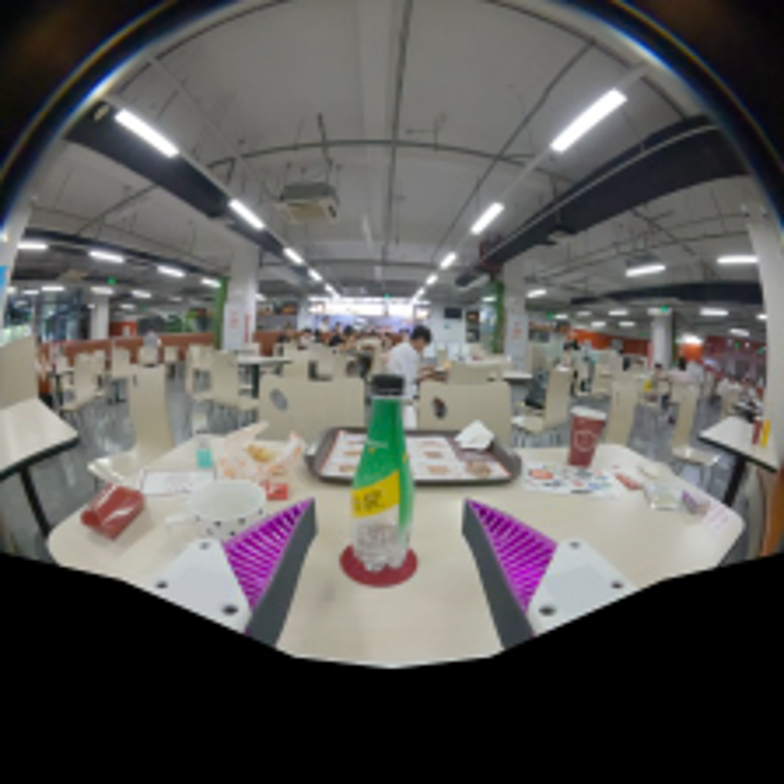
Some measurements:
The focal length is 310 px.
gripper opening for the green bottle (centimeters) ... 5
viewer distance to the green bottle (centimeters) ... 26
